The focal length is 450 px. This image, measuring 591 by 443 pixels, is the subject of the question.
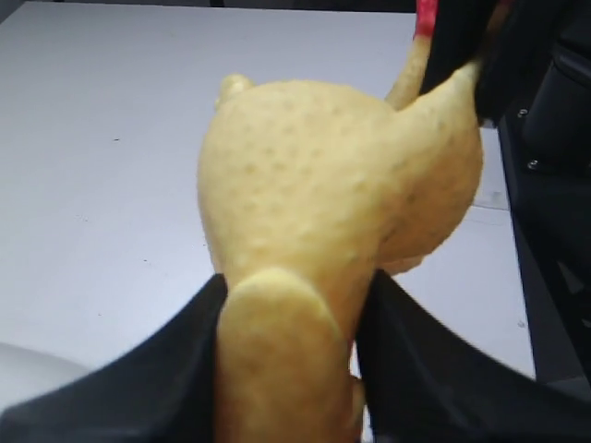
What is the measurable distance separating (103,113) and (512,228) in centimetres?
41.8

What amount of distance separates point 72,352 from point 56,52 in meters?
0.408

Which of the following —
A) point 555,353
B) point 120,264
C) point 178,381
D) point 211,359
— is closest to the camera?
point 178,381

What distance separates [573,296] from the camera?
1.121 ft

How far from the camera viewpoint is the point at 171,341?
80 mm

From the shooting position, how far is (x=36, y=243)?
1.282 ft

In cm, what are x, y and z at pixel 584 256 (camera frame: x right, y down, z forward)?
(21.9, 4.2, 34.5)

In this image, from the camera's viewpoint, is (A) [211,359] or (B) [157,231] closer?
(A) [211,359]

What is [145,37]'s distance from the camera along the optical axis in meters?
0.585

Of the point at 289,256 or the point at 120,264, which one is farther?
the point at 120,264

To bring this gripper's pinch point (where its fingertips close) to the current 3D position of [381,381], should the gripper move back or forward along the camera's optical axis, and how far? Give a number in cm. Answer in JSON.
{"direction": "back", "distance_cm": 2.4}

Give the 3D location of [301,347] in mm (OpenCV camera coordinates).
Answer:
(2, 29, 89)

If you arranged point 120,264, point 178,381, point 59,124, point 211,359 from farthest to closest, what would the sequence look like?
1. point 59,124
2. point 120,264
3. point 211,359
4. point 178,381

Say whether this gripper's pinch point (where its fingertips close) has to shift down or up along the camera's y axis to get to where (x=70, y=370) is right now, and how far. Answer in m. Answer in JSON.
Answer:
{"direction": "down", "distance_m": 0.086}

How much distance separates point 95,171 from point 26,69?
216 mm

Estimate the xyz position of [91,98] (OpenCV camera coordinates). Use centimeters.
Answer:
(-22.6, -11.5, 51.3)

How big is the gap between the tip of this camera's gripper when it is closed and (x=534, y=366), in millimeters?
253

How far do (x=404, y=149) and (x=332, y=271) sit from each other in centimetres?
3.5

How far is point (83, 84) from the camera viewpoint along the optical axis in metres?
0.530

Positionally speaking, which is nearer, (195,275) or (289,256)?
(289,256)

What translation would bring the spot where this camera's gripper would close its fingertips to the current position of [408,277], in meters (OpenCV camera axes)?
(0.087, 0.027, 0.231)

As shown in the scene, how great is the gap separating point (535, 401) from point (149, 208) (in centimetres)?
38.5

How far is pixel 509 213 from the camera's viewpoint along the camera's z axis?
1.243 feet

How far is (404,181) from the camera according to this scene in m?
0.109

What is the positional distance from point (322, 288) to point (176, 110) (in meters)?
0.433

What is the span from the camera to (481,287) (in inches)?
13.39

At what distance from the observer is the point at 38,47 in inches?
22.94
